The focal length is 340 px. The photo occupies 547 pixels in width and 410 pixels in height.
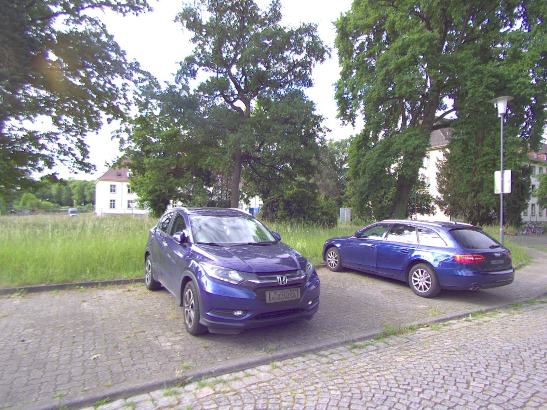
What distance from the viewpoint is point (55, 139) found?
83.4ft

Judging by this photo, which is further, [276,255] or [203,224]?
[203,224]

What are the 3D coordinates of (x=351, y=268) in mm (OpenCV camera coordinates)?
(2067, 1626, 8908)

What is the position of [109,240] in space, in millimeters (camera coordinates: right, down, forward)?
(-3989, 824, 8181)

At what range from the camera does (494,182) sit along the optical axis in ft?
38.3

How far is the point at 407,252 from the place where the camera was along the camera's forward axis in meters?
6.82

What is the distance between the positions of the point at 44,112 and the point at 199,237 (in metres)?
22.7

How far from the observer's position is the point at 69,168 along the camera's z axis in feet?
89.2

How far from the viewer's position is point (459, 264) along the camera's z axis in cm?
605

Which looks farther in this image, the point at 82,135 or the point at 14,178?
the point at 82,135

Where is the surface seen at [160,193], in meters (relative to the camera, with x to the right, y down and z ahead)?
(-15.69, -1.50, 46.52)

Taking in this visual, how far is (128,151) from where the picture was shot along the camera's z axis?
4735 centimetres

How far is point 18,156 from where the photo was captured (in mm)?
22181

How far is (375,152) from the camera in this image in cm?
2328

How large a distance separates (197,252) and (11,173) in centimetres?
2329

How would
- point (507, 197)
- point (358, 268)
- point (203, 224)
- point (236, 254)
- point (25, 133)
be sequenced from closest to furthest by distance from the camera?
point (236, 254), point (203, 224), point (358, 268), point (25, 133), point (507, 197)

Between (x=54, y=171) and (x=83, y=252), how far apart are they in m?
23.3

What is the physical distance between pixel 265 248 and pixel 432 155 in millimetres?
54997

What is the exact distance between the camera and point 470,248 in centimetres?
610

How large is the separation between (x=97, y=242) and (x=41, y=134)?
21771 millimetres

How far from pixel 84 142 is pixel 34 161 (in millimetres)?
3518

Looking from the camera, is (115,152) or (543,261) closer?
(543,261)

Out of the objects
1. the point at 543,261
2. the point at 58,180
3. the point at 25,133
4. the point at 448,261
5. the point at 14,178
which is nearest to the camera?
the point at 448,261
